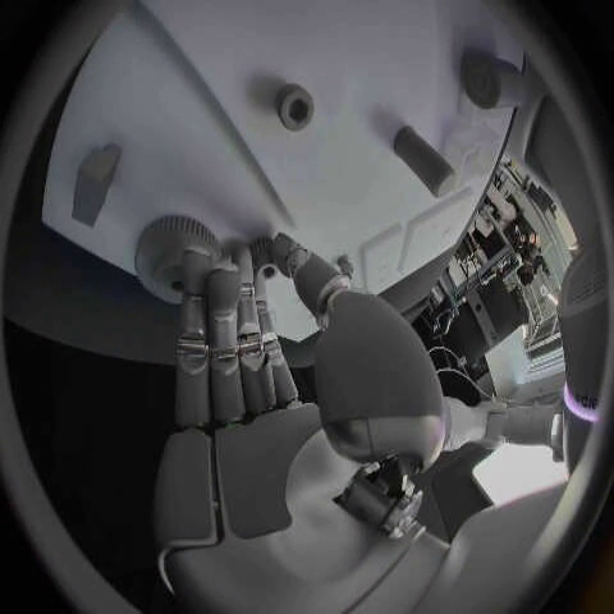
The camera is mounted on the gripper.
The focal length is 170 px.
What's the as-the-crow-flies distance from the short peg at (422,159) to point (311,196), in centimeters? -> Approximately 6.6 centimeters.
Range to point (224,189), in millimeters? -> Approximately 83 millimeters.
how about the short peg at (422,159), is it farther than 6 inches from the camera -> Nope.
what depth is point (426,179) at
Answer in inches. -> Approximately 2.5 inches.
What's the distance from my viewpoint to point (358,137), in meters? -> Approximately 0.074 meters.
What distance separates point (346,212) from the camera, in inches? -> Approximately 4.8 inches.
